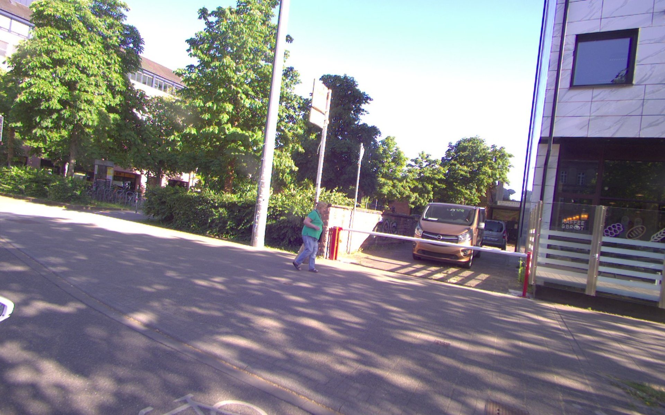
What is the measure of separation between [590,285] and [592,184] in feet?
21.4

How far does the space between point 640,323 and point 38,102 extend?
24.5 metres

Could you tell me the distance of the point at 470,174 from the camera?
112ft

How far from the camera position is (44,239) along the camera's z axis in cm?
834

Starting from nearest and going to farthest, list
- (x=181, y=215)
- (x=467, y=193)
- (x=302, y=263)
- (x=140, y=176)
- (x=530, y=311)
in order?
1. (x=530, y=311)
2. (x=302, y=263)
3. (x=181, y=215)
4. (x=467, y=193)
5. (x=140, y=176)

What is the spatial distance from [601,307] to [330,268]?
232 inches

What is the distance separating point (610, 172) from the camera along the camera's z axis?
38.6ft

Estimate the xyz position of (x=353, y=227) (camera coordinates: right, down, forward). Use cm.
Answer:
(62, 33, 1104)

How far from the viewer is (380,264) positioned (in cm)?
1028

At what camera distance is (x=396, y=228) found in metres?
14.7

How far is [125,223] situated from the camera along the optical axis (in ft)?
44.5

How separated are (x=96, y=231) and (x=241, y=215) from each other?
4443 mm

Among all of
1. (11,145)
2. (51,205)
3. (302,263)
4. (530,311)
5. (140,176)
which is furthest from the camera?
(140,176)

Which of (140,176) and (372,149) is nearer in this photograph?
(372,149)

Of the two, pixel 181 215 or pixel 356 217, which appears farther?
pixel 181 215

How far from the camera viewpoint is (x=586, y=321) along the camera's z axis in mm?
6228

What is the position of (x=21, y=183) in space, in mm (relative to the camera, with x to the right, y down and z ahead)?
(-17724, -1828, 19396)

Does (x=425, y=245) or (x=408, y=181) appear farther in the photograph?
(x=408, y=181)

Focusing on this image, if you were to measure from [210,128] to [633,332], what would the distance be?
14114 millimetres

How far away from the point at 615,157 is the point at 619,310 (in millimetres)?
6258

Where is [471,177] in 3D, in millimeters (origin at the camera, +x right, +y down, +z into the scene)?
(14239, -3909, 35278)

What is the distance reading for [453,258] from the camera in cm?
1021

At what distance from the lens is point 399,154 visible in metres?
33.5
